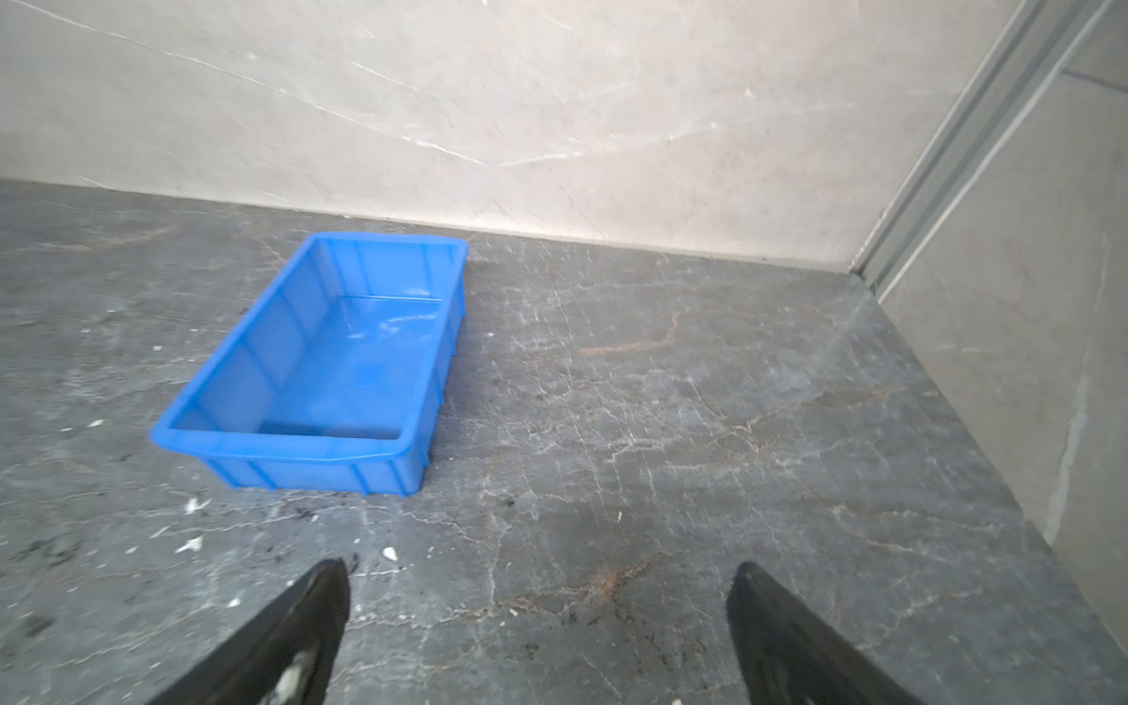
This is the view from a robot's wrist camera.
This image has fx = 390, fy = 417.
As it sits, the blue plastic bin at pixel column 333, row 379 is 6 cm tall.
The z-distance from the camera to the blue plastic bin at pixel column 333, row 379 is 30 cm.
